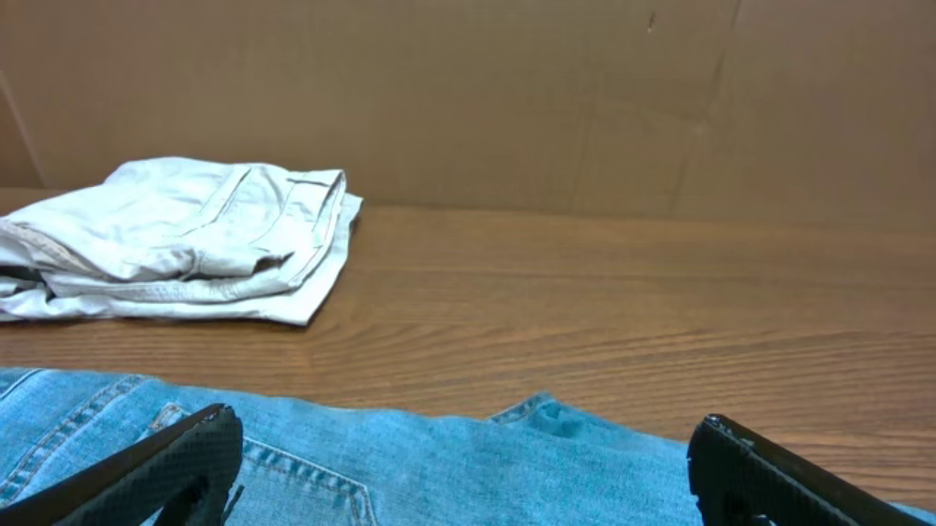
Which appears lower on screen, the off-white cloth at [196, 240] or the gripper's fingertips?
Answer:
The gripper's fingertips
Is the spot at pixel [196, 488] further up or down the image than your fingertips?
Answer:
Down
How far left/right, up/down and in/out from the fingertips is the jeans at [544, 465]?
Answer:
Right: 4.7 centimetres, then down: 16.6 centimetres, then forward: 13.6 centimetres
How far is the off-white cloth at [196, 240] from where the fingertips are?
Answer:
Roughly 39.8 centimetres
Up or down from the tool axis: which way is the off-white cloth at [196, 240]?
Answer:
Down
